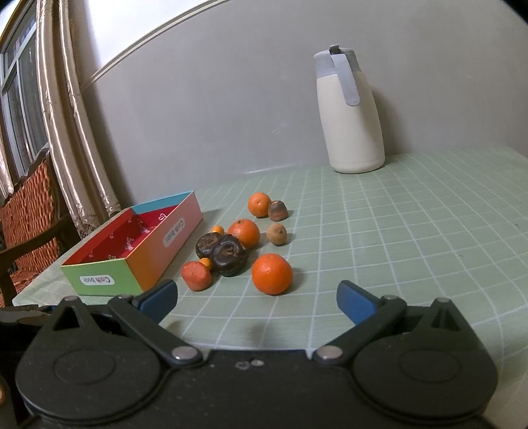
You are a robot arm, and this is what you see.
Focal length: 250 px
Prompt: will need to grip the red-orange fruit, how wide is it
Tell me briefly.
Response: About 3.2 cm across.

Prompt: Give the depth of the red-orange fruit relative to the camera. Tell me briefly.
Response: Maybe 26.7 cm.

Prompt: Need depth of the cream thermos jug from the camera. Tell me briefly.
Response: Its depth is about 42.1 cm.

